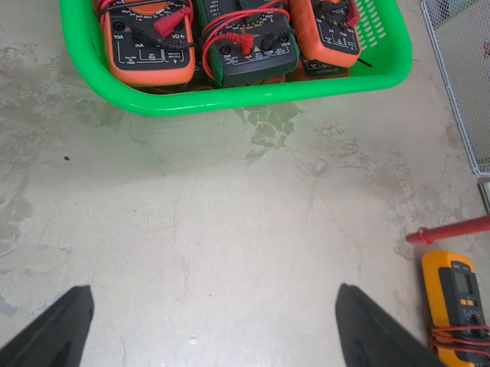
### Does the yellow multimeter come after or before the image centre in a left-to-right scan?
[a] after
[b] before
a

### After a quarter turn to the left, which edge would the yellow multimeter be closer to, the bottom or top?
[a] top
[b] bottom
a

